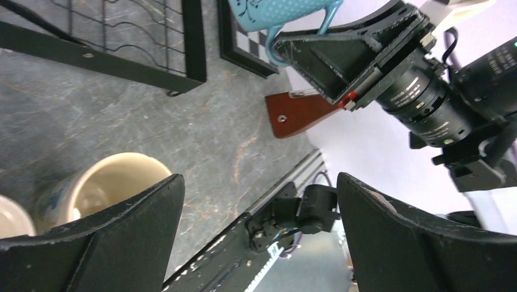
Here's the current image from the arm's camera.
Question: In Hebrew reading order, which of the blue cup at x=261, y=14 or the beige cup at x=126, y=173 would be read first?
Answer: the blue cup

Question: Suppose the beige cup at x=126, y=173 stays put and the blue cup at x=261, y=14 is blown toward it. Would the blue cup at x=261, y=14 drift to the right in the photo?
Answer: no

Question: Which is nearer to bumping into the top border of the picture: the beige cup at x=126, y=173 or the blue cup at x=261, y=14?
Answer: the blue cup

